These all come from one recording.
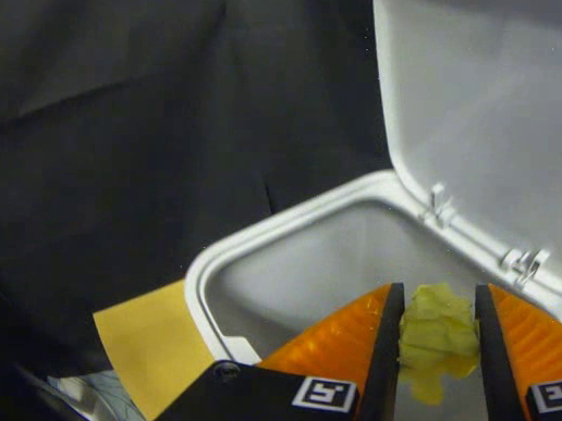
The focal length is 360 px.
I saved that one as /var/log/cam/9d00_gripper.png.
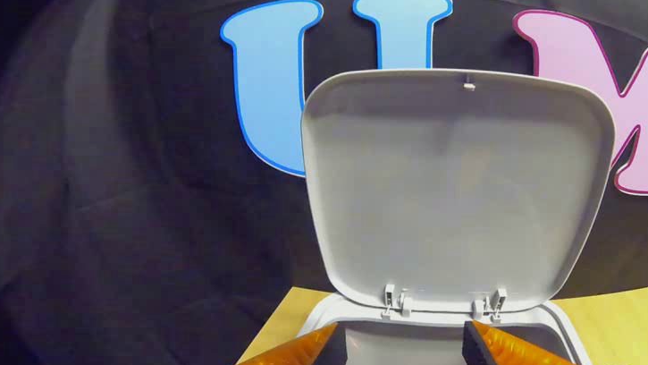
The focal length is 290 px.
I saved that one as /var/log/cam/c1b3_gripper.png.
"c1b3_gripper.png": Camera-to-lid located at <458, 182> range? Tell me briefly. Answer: Looks like 0.150 meters.
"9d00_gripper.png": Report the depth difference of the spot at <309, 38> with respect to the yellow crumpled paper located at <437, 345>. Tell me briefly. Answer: Around 0.412 meters, I think.
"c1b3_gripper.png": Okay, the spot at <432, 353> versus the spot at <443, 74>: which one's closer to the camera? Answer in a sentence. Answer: The spot at <443, 74> is the nearer one.
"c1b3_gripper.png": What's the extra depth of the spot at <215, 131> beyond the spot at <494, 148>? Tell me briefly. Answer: Close to 0.324 meters.
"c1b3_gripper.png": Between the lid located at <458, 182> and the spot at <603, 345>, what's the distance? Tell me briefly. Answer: 0.566 meters or so.
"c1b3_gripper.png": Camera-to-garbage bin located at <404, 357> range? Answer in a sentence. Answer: The garbage bin located at <404, 357> sits about 0.229 meters away.
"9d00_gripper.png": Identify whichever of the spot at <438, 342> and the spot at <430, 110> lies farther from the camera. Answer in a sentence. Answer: That's the spot at <430, 110>.
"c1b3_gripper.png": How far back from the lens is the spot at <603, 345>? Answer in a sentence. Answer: The depth is 0.253 meters.
